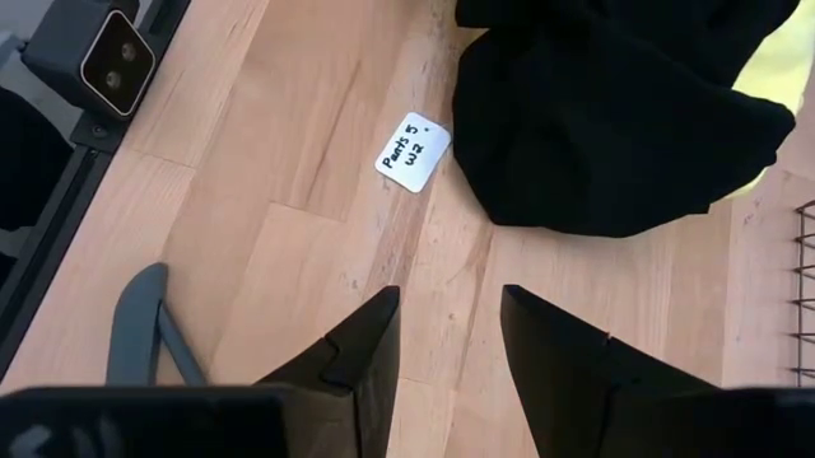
- Which of these two is farther away from the gripper's fingertips: the black cloth at (609, 135) or the yellow cloth at (773, 76)?
- The yellow cloth.
- The white tag is the goal: which vertical direction on screen gets the yellow cloth at (773, 76) there?
- Down.
- The white tag doesn't move. Which way, right or left, does the black cloth at (609, 135) need to travel in the image to reach it?
- Left.
